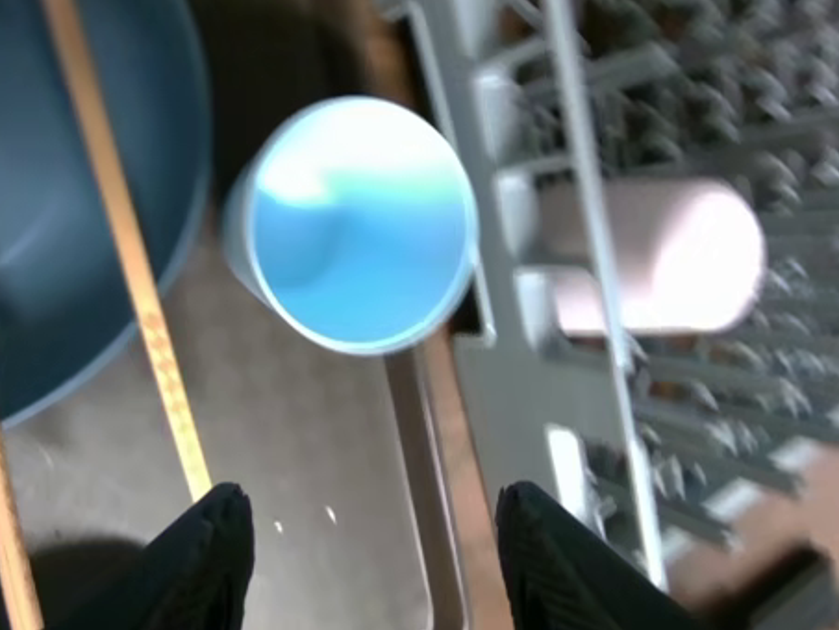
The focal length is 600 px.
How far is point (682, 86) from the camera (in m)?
0.337
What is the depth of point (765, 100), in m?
0.369
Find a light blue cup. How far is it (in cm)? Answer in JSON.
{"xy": [350, 208], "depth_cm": 23.9}
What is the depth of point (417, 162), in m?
0.199
